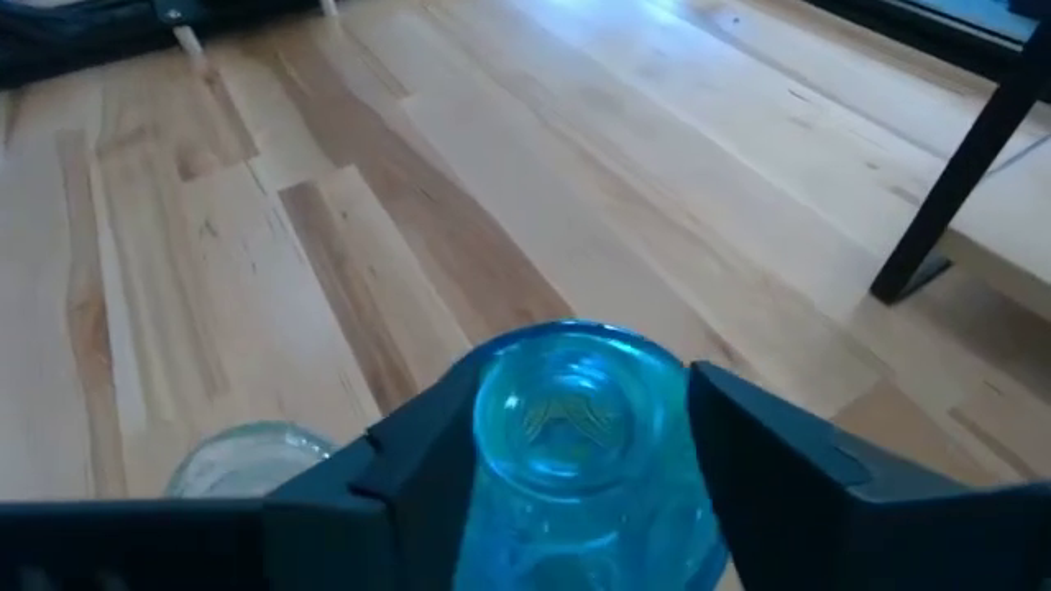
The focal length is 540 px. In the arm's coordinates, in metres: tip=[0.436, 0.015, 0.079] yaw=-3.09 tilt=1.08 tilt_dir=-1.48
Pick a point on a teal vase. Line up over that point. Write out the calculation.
Teal vase: pixel (578, 430)
Spot straight below the gripper: (587, 387)
Offset right in the image ≈ -0.002 m
Offset up in the image ≈ -0.009 m
Image right, in the arm's axes = (cos(yaw), sin(yaw)) = (cos(-3.09), sin(-3.09)) = (-0.999, -0.052)
Image up, in the arm's axes = (-sin(yaw), cos(yaw)) = (0.052, -0.999)
Move = offset right × image right + offset up × image up = -0.002 × (-0.999, -0.052) + (-0.009) × (0.052, -0.999) = (0.002, 0.009) m
New position = tip + move = (0.436, 0.015) + (0.002, 0.009) = (0.438, 0.024) m
Distance to move = √(0.002² + 0.009²) = 0.009 m
Already lined up (within 0.02 m)? 0.009 < 0.02, so yes
